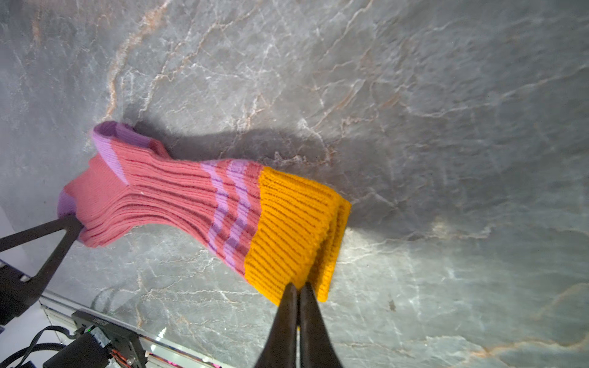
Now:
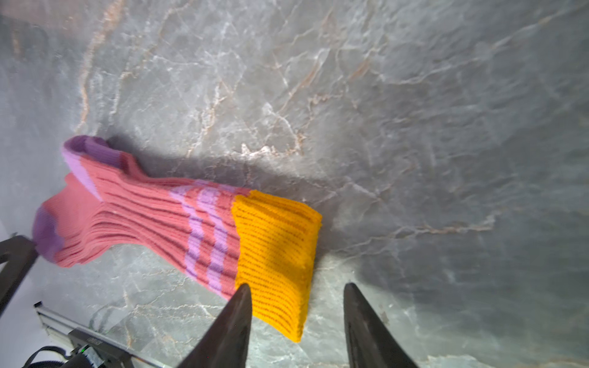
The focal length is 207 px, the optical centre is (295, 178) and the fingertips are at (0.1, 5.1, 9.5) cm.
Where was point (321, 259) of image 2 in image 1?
[341, 254]
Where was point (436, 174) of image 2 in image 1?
[446, 192]
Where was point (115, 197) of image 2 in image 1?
[144, 178]
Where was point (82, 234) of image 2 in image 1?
[105, 217]
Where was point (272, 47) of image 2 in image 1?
[312, 72]
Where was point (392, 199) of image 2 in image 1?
[408, 209]
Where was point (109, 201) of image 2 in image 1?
[136, 183]
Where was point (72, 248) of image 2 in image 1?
[93, 230]
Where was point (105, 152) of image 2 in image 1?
[136, 138]
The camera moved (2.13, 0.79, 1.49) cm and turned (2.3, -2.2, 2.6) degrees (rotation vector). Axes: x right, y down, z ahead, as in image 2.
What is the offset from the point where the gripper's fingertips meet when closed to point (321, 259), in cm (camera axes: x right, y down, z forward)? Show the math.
In image 1: (341, 254)
Lens distortion: small
With the camera's turn undone = (341, 254) rotated by (-2.3, 2.2, -2.6) degrees = (354, 262)
Disparity in x = 354 − 321 = 33 px
Pixels from centre = 354 − 295 = 59 px
Depth = (focal length × move right − pixels from centre × move ahead) ÷ disparity = (207 × 2.13 − 59 × 1.49) ÷ 33 = (440.91 − 87.91) ÷ 33 = 353 ÷ 33 = 10.7 cm
Right of the camera ≈ 1.3 cm
Down from the camera ≈ 3.9 cm
Offset = (right, down, depth) − fingertips = (1.3, 3.9, 10.7) − (0.1, 5.1, 9.5) = (1.2, -1.2, 1.2) cm
Between the fingers? no
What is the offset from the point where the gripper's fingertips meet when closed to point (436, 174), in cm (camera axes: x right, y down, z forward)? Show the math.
In image 1: (446, 192)
Lens distortion: small
With the camera's turn undone = (446, 192) rotated by (-2.3, 2.2, -2.6) degrees = (460, 194)
Disparity in x = 460 − 436 = 24 px
Pixels from centre = 460 − 295 = 165 px
Depth = (focal length × move right − pixels from centre × move ahead) ÷ disparity = (207 × 2.13 − 165 × 1.49) ÷ 24 = (440.91 − 245.85) ÷ 24 = 195.06 ÷ 24 = 8.1 cm
Right of the camera = (x − centre x) × depth ÷ focal length = (436 − 295) × 8.1 ÷ 207 = 5.5 cm
Down from the camera = (y − centre y) × depth ÷ focal length = (174 − 178) × 8.1 ÷ 207 = -0.2 cm
Offset = (right, down, depth) − fingertips = (5.5, -0.2, 8.1) − (0.1, 5.1, 9.5) = (5.4, -5.3, -1.4) cm
Between the fingers? no
